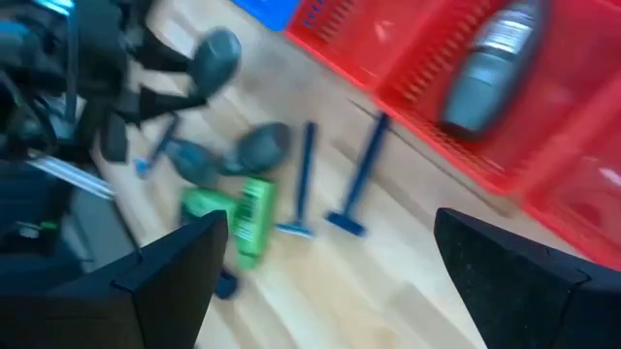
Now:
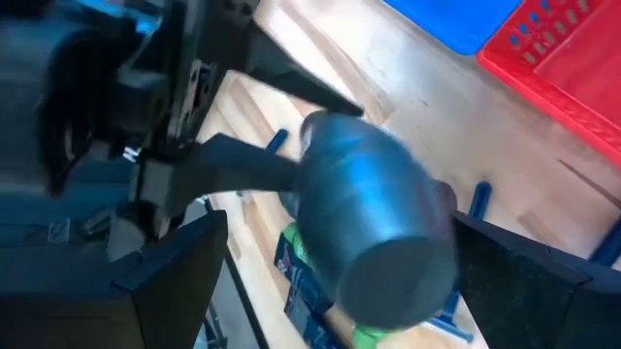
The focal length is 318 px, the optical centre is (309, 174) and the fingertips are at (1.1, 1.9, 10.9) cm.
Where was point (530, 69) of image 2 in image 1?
[324, 43]
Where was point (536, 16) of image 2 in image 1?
[316, 8]
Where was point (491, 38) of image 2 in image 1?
[291, 20]
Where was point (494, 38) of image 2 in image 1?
[293, 20]
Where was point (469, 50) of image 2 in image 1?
[277, 27]
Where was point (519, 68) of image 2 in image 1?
[314, 40]
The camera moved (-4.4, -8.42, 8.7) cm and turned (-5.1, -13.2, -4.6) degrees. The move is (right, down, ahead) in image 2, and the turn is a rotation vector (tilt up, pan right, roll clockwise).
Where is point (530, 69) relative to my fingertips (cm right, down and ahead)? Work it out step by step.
In image 1: (324, 43)
Lens distortion: small
Corrected for the turn = (324, 43) rotated by (5.1, 13.2, 4.6) degrees = (415, 7)
Shift in x = 415 - 530 = -115 px
Pixels from centre = 415 - 309 = 106 px
Depth = (focal length * move right - pixels from centre * move ahead) / shift = (318 * (-4.4) - 106 * 8.7) / (-115) = (-1399.2 - 922.2) / (-115) = -2321.4 / (-115) = 20.2 cm
Right of the camera ~ 14.3 cm
Down from the camera ~ -6.8 cm
Offset = (right, down, depth) - fingertips = (14.3, -6.8, 20.2) - (1.1, 1.9, 10.9) = (13.2, -8.7, 9.3) cm
Between the fingers? no
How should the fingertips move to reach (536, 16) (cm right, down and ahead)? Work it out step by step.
In image 1: (316, 8)
Lens distortion: small
Corrected for the turn = (316, 8) rotated by (5.1, 13.2, 4.6) degrees = (409, -33)
Shift in x = 409 - 536 = -127 px
Pixels from centre = 409 - 309 = 100 px
Depth = (focal length * move right - pixels from centre * move ahead) / shift = (318 * (-4.4) - 100 * 8.7) / (-127) = (-1399.2 - 870) / (-127) = -2269.2 / (-127) = 17.9 cm
Right of the camera ~ 13.0 cm
Down from the camera ~ -9.0 cm
Offset = (right, down, depth) - fingertips = (13.0, -9.0, 17.9) - (1.1, 1.9, 10.9) = (11.9, -10.9, 7.0) cm
Between the fingers? no
